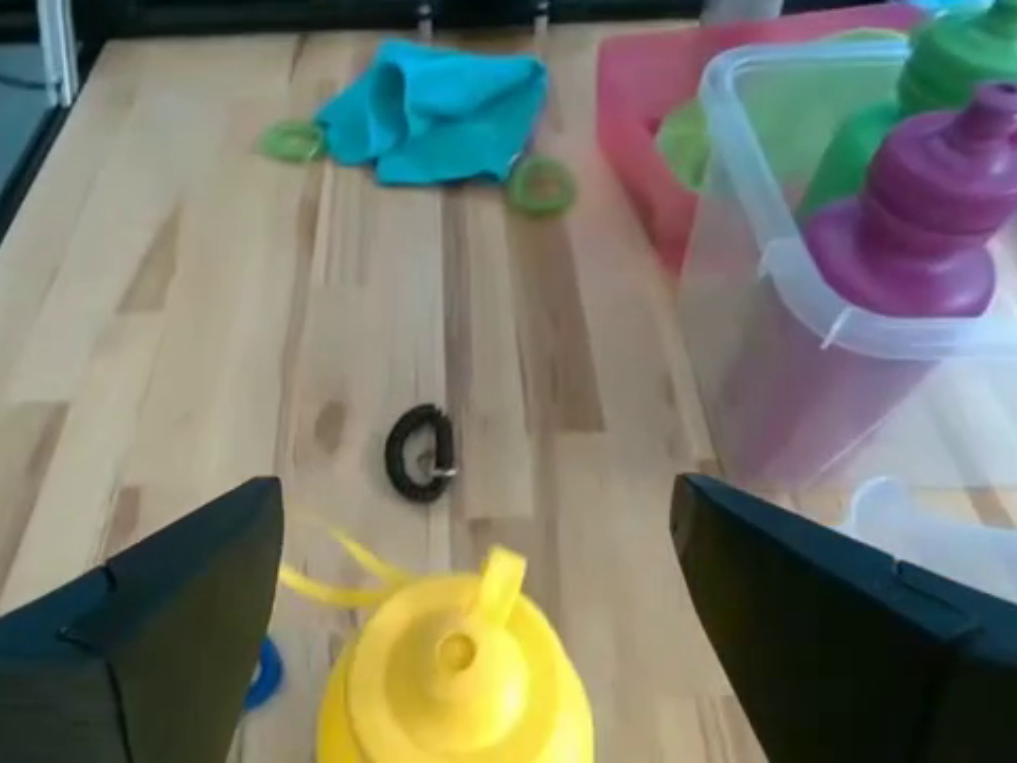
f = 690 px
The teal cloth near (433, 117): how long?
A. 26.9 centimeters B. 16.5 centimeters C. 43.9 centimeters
B
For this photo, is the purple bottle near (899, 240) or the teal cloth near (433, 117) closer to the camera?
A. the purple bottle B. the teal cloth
A
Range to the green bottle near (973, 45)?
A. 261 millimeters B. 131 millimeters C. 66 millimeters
A
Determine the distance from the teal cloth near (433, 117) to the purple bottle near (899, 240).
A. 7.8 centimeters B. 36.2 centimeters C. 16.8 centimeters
B
